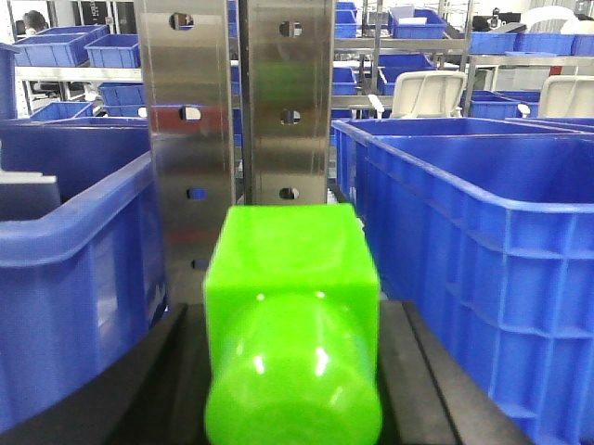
<question>Under 50 cm from the camera, point x=535, y=231? Return a boolean.</question>
<answer>True</answer>
<question>which is nearer, point x=117, y=341 or point x=435, y=316</question>
<answer>Point x=117, y=341.</answer>
<question>Is point x=289, y=404 less than 10 cm out from the lens? Return a boolean.</question>
<answer>True</answer>
<question>Is the gap between the camera and point x=477, y=268 smaller than 20 cm? Return a boolean.</question>
<answer>False</answer>
